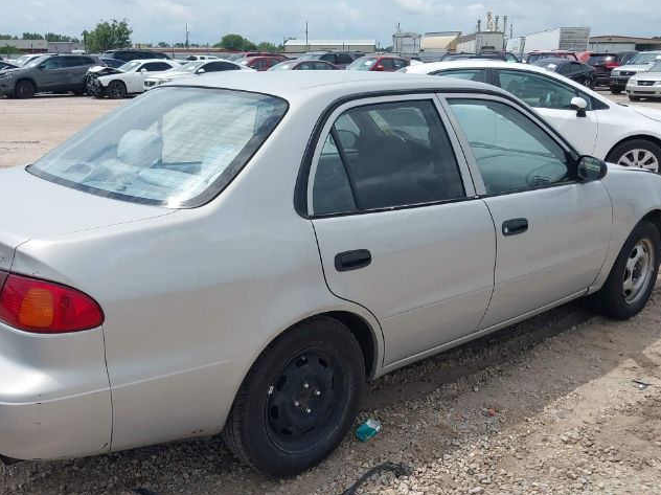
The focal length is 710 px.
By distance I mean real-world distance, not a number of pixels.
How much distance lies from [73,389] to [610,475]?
2.39m

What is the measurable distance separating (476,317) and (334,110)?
137 centimetres

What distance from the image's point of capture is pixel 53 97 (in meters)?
27.5

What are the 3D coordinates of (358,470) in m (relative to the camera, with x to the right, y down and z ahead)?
(0.13, 1.01, 3.22)

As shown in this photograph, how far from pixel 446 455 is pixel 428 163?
1.41 meters

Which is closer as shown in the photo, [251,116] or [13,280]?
[13,280]

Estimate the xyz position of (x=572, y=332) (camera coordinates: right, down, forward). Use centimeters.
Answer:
(162, 57, 487)

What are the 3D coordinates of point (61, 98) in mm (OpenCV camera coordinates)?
(-10258, -5661, 26783)

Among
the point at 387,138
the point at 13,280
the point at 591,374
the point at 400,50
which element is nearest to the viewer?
the point at 13,280

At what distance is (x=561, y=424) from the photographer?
3694mm

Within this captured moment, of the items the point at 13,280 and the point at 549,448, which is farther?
the point at 549,448

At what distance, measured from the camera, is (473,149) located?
150 inches

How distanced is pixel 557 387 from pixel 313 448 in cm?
165

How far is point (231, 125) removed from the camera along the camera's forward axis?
124 inches

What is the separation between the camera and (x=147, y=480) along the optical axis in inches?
121

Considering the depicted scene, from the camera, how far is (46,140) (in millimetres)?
13688

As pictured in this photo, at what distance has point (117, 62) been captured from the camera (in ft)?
105

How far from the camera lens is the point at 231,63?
25.9 meters

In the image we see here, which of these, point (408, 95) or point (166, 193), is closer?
point (166, 193)

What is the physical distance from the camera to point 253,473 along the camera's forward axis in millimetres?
3157

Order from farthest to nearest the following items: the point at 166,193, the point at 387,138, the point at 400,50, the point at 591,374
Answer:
the point at 400,50, the point at 591,374, the point at 387,138, the point at 166,193

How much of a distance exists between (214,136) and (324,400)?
127 cm

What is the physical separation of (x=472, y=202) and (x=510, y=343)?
1.40 metres
